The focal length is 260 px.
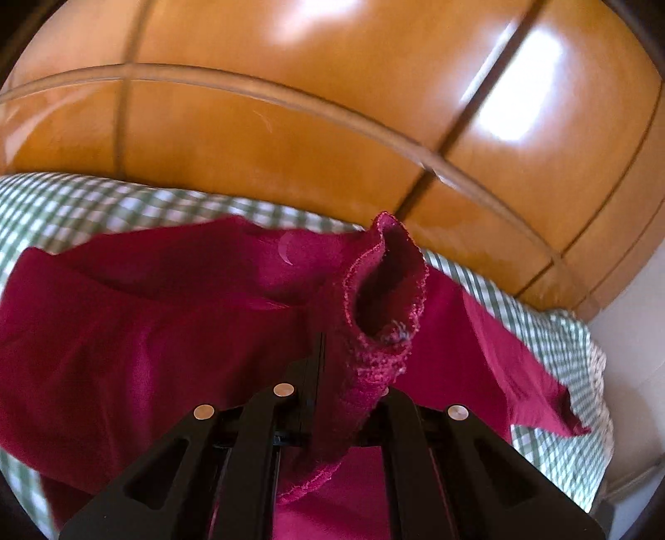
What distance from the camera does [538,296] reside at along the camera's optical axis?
48.5 cm

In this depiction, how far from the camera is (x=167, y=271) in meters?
0.164

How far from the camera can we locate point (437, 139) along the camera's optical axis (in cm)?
24.6

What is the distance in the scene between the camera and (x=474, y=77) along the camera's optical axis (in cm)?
18.2

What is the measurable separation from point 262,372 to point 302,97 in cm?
25.0

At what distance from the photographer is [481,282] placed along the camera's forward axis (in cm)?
36.3

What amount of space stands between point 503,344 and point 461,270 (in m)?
0.130

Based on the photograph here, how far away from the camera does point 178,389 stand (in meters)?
0.122

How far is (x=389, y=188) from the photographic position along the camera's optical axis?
29.5 cm

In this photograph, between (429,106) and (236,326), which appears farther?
(429,106)

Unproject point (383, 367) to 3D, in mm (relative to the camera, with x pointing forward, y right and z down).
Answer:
(60, 13, 23)

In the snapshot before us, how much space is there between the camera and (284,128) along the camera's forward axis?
23.6 cm

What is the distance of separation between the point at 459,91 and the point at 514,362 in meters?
0.353

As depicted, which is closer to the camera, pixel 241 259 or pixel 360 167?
pixel 241 259

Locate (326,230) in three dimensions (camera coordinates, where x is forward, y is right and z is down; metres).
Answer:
(0.289, -0.007, -0.052)

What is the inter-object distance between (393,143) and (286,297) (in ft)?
0.662

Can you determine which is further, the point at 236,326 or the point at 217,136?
the point at 217,136

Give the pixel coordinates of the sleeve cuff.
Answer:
(382, 299)
